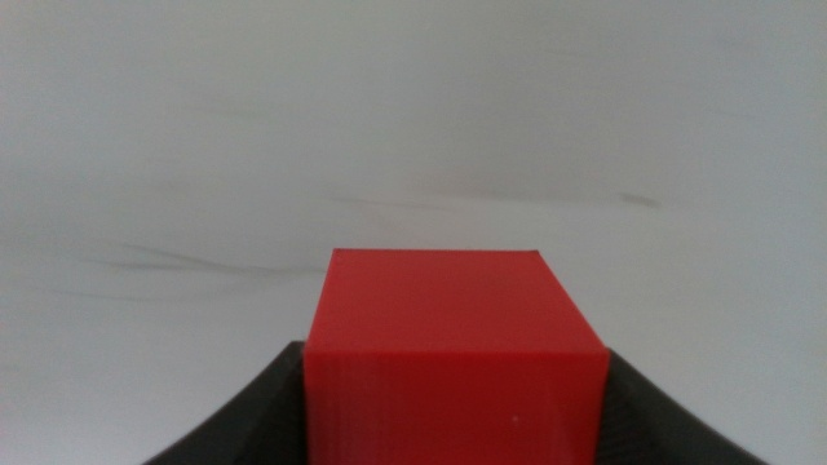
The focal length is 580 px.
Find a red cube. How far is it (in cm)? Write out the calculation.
Position in the image: (458, 354)
Opposite edges: (304, 357), (607, 357)
Span in the image = 607 - 304 = 303 px
Real span ≈ 5.5 cm
Distance from the camera = focal length × real span / span in the image = 580 × 5.5 / 303 = 10.5 cm
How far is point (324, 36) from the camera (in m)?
0.191
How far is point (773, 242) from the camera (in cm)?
21.3
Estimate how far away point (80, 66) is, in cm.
18.8
